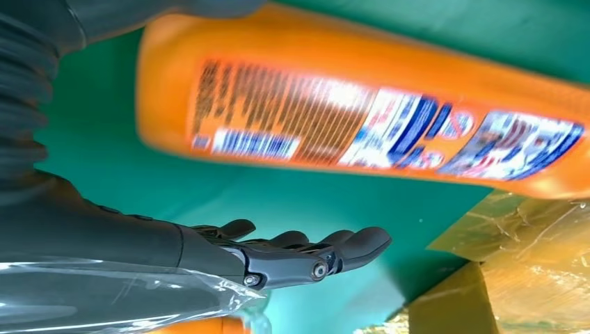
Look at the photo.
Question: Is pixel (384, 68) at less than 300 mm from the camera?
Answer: Yes

